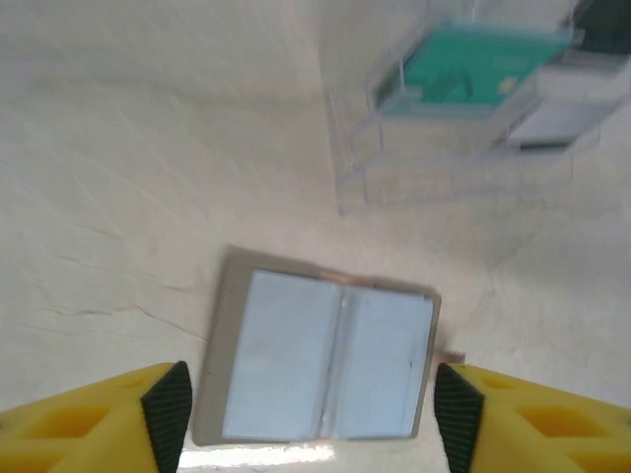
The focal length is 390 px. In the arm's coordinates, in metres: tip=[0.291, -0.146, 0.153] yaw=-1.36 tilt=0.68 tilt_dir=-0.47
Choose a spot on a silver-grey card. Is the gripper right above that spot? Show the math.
Silver-grey card: at (563, 110)
Going straight down, the gripper lands at: (200, 313)
Offset right in the picture ≈ 0.201 m
Offset up in the picture ≈ 0.119 m
Picture right, in the arm's axes = (cos(yaw), sin(yaw)) = (cos(-1.36), sin(-1.36)) = (0.209, -0.978)
Picture up, in the arm's axes = (-sin(yaw), cos(yaw)) = (0.978, 0.209)
Move = offset right · picture right + offset up · picture up = 0.201 · (0.209, -0.978) + 0.119 · (0.978, 0.209) = (0.158, -0.172) m
Goal = tip + move = (0.291, -0.146) + (0.158, -0.172) = (0.449, -0.318) m
Length of the move = √(0.158² + (-0.172)²) = 0.234 m
Lined up (within 0.02 m)? 0.234 ≥ 0.02, so no
